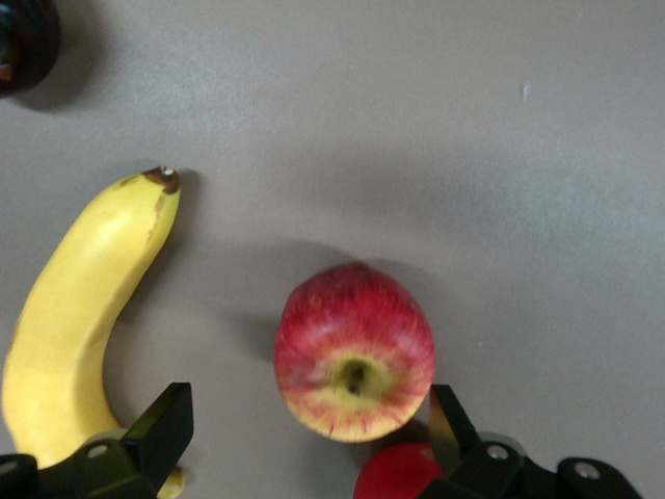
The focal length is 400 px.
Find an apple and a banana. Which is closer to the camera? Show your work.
Apple: at (356, 359), depth ≈ 15.7 cm
Banana: at (54, 397), depth ≈ 18.9 cm
Compare the depths: 15.7 < 18.9
Closer to the camera: apple
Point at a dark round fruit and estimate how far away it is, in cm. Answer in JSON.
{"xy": [28, 21], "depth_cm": 14.8}
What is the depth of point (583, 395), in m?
0.237
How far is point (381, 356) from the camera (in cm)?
15.4
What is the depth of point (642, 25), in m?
0.186
